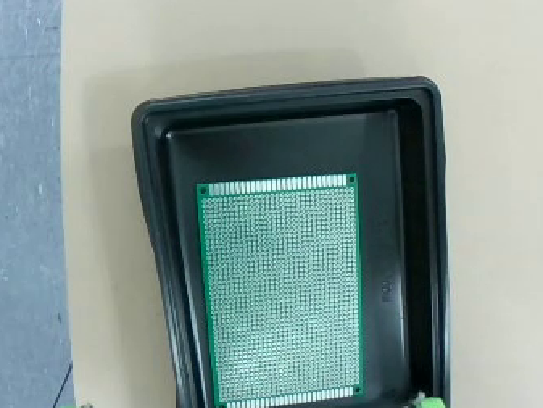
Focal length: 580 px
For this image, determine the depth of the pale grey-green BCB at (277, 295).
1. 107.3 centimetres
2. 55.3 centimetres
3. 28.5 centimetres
3.
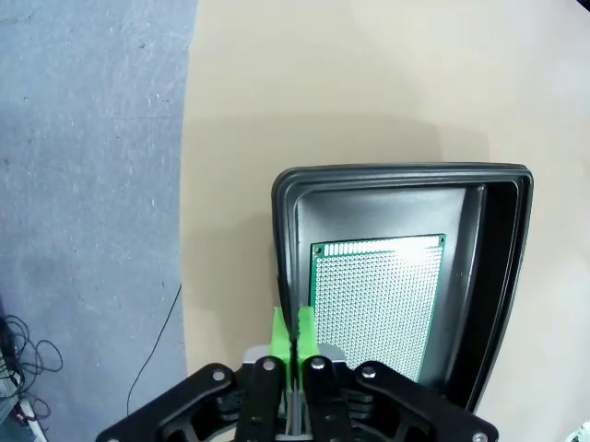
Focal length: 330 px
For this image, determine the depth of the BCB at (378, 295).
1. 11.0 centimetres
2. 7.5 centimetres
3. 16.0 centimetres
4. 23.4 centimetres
3.
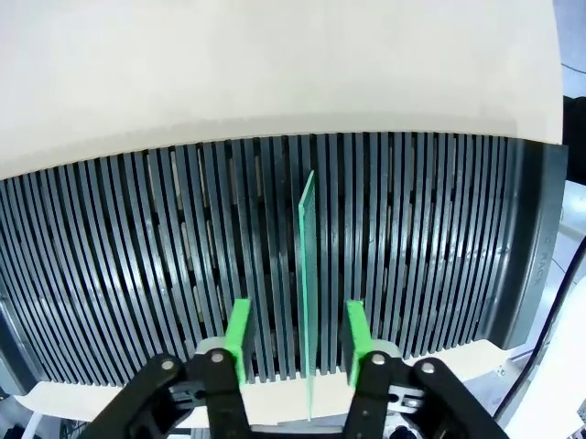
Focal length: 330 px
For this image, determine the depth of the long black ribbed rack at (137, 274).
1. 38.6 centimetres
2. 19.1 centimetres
2.
